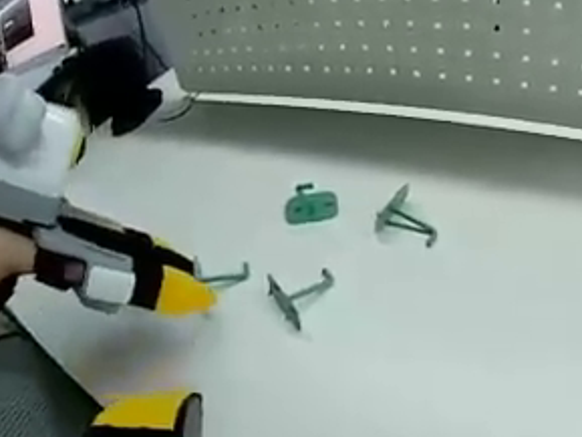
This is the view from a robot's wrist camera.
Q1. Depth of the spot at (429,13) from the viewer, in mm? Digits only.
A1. 321

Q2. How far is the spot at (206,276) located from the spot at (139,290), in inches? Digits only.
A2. 3.3

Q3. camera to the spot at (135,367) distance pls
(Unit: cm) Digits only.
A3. 29.5

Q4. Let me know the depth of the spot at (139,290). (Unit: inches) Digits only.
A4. 10.2

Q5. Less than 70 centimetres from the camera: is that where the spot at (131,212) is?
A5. yes

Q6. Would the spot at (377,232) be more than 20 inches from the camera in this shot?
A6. no

